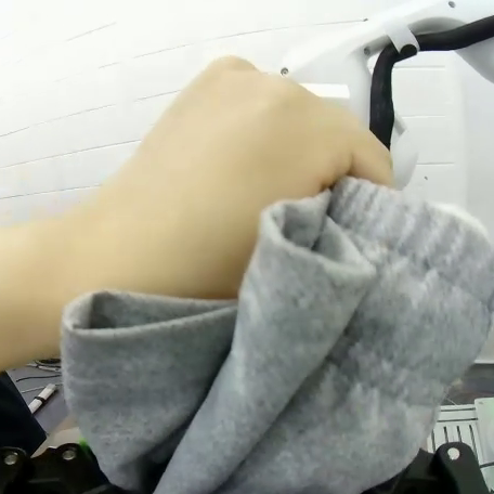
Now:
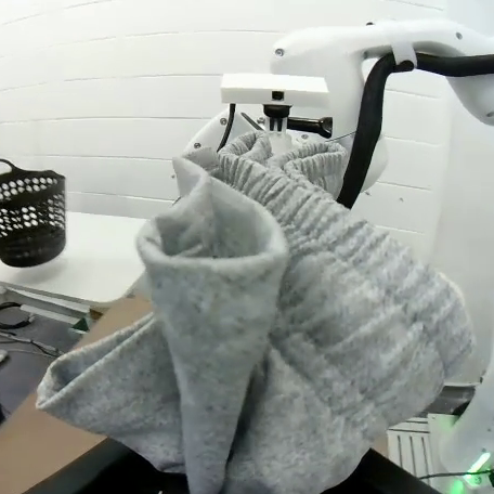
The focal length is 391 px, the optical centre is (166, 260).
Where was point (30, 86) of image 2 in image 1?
[41, 123]
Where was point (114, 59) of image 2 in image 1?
[117, 84]
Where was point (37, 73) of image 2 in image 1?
[45, 110]
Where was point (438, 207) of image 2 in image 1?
[463, 180]
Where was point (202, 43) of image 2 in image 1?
[199, 55]
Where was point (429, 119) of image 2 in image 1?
[439, 91]
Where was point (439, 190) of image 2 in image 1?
[461, 162]
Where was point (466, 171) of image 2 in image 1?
[485, 138]
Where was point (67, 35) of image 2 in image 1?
[68, 68]
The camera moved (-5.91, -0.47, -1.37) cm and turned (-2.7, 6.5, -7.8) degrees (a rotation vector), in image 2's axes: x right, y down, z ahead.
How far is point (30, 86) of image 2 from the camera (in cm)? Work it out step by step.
In image 1: (41, 123)
Lens distortion: too large to triangulate
Estimated depth ≈ 185.2 cm
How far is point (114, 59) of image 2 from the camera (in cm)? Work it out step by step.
In image 1: (117, 84)
Lens distortion: too large to triangulate
Estimated depth ≈ 166.6 cm
